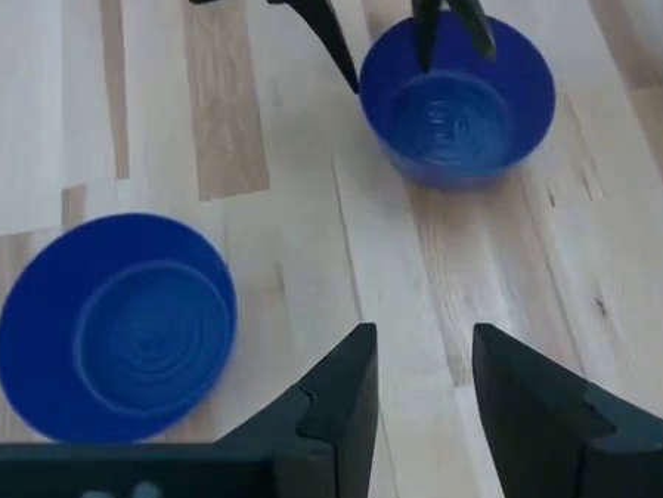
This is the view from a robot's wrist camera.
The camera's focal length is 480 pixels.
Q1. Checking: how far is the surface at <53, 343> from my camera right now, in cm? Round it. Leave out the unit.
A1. 29

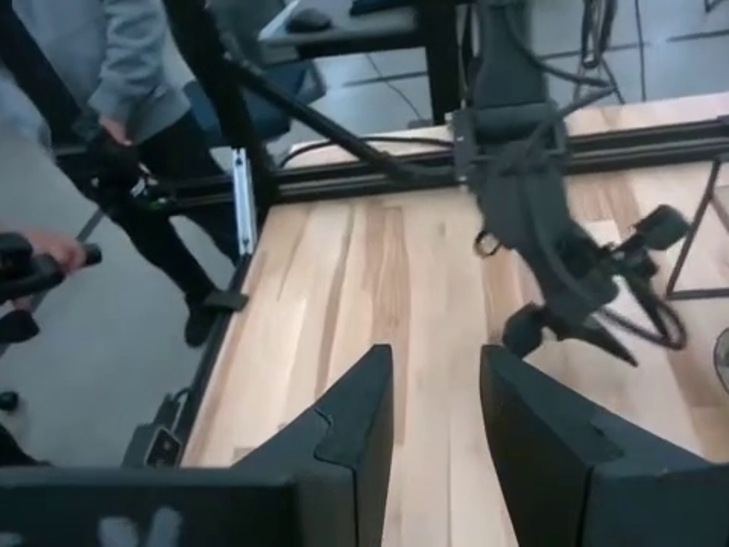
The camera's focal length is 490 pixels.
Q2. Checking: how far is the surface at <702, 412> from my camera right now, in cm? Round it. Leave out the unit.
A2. 43

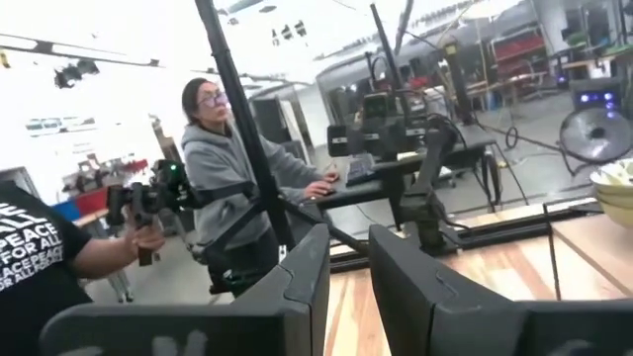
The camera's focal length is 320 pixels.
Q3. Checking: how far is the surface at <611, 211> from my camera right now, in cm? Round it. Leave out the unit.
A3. 38

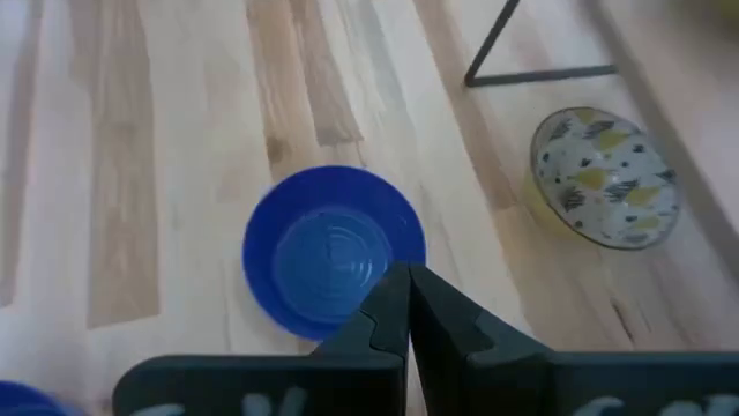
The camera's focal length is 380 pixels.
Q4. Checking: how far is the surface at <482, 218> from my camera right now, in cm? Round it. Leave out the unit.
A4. 32

